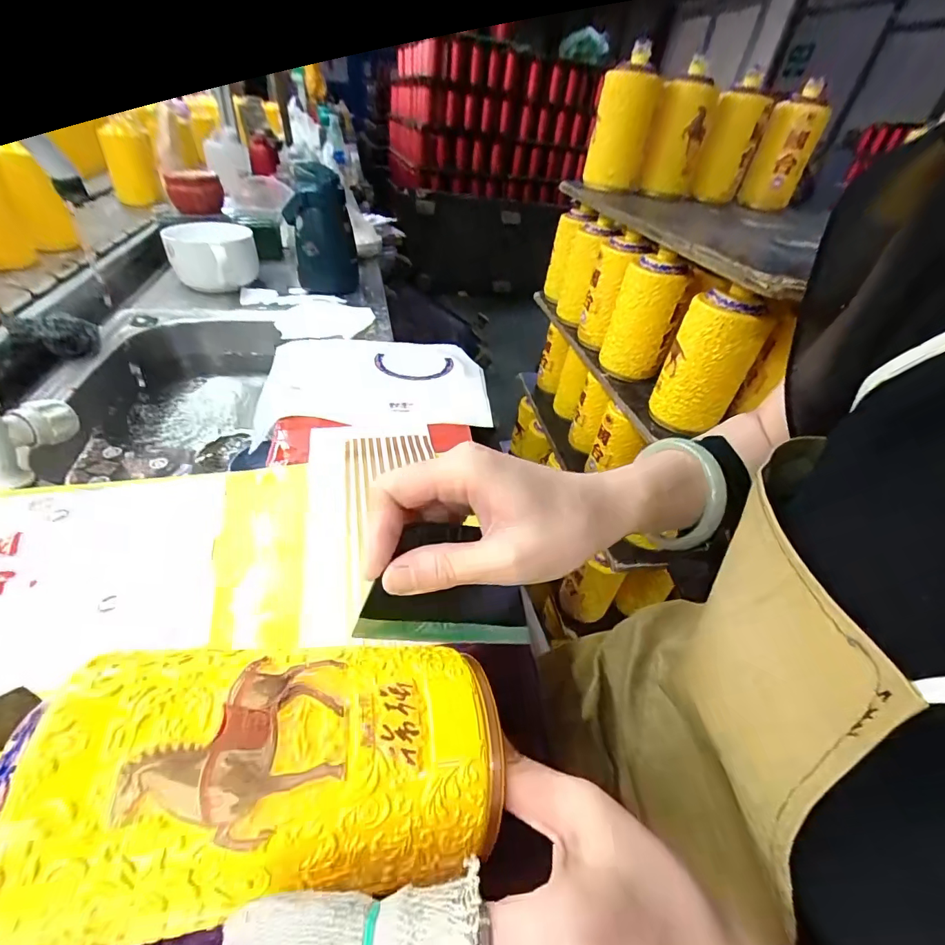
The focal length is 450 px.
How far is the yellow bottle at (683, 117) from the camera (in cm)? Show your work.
Opposite edges: (701, 55), (660, 197)
Physical size ~ 25.0 cm
Apparent size = sqrt((701 - 660)**2 + (197 - 55)**2) = 148 px
Distance = focal length * physical size / apparent size = 450 * 25.0 / 148 = 76.0 cm
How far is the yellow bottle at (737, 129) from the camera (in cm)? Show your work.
Opposite edges: (757, 70), (709, 204)
Physical size ~ 24.9 cm
Apparent size = sqrt((757 - 709)**2 + (204 - 70)**2) = 142 px
Distance = focal length * physical size / apparent size = 450 * 24.9 / 142 = 78.9 cm
